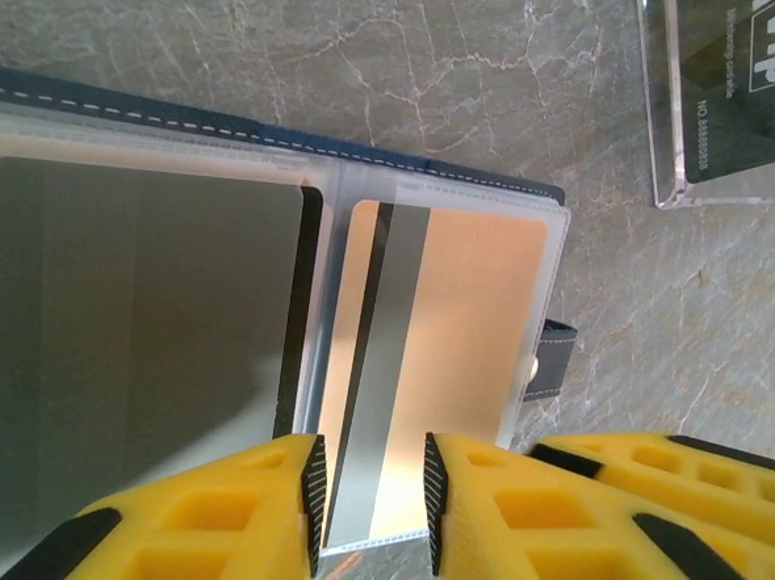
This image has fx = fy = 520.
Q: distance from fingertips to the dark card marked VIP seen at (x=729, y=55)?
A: Something like 17.1 centimeters.
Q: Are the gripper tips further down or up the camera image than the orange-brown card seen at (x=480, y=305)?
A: In the camera image, the gripper tips appear further down.
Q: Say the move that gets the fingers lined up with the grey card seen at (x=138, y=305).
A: Approximately 3.8 centimeters left and 3.0 centimeters up.
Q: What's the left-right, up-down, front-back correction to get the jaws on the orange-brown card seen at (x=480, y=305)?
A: Approximately 2.5 centimeters right, 0.9 centimeters up and 3.9 centimeters forward.
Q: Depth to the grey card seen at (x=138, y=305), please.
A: I'd estimate 8.3 centimeters.
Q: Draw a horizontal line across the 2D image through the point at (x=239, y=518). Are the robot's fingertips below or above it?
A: In the 2D image, the robot's fingertips are above the point at (x=239, y=518).
